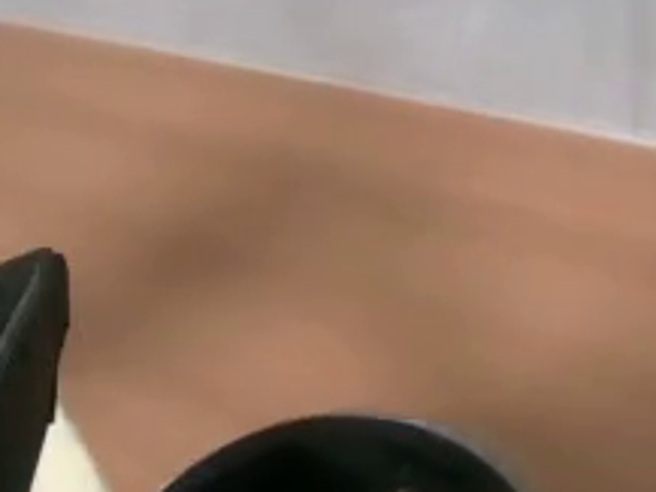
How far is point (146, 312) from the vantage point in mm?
731

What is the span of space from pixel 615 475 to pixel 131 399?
0.32 metres

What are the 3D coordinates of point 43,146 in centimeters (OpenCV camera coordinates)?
(-27.7, -9.5, 97.2)

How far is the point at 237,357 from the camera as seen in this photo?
2.190ft

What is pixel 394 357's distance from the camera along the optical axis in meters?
0.63

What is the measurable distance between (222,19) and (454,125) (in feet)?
0.81

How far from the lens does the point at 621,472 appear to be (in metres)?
0.52

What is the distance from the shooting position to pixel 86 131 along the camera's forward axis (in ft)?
3.19

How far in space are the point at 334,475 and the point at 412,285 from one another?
354 mm

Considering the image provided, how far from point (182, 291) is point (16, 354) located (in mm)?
634

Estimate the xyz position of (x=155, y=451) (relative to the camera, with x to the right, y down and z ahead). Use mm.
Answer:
(-110, 131, 618)

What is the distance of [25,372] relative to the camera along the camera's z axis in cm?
11.3

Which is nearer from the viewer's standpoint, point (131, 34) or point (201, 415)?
point (201, 415)

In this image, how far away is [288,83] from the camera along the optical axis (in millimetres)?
923

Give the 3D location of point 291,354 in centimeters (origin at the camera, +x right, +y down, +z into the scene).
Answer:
(-2.5, 7.4, 65.7)

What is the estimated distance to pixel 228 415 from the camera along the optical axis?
0.62 meters

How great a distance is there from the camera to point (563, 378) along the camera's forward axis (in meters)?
0.58

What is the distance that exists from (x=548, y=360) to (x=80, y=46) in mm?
696

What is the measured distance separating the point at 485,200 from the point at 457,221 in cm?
3.0

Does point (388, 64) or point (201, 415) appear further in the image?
point (388, 64)
